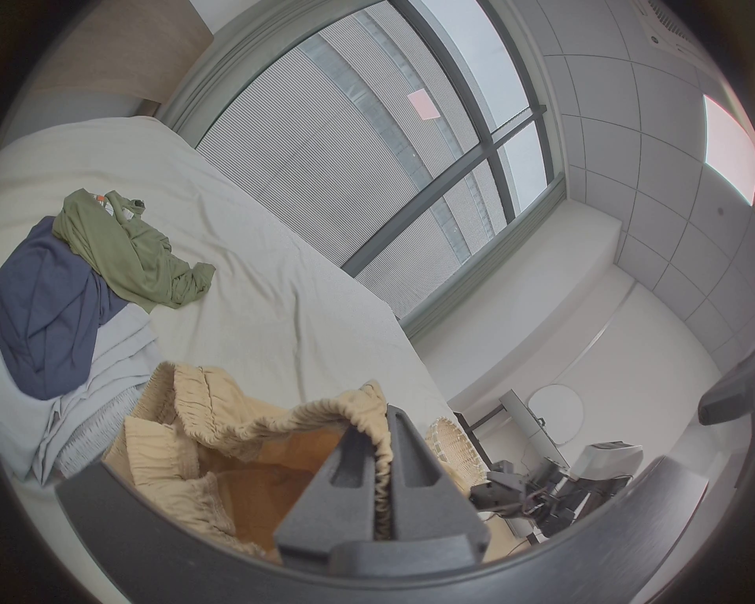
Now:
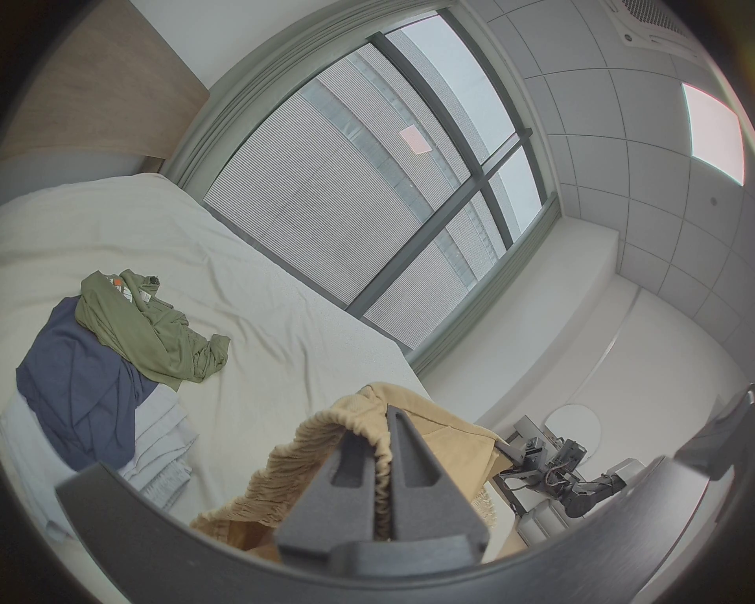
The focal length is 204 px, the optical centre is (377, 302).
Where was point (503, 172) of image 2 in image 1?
[509, 147]
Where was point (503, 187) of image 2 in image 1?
[507, 162]
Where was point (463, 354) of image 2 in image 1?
[452, 326]
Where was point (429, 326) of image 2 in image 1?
[420, 295]
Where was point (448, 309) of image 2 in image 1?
[441, 280]
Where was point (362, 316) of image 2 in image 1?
[354, 280]
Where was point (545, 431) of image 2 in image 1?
[529, 408]
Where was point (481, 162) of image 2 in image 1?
[491, 131]
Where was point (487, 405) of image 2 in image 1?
[473, 378]
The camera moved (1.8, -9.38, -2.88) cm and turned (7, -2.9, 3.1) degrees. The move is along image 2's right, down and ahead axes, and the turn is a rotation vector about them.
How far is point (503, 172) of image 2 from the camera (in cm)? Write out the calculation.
Same point in image 1: (509, 147)
Lens distortion: too large to triangulate
Depth ≈ 162.6 cm
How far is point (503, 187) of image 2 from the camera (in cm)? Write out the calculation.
Same point in image 1: (507, 162)
Lens distortion: too large to triangulate
Depth ≈ 170.1 cm
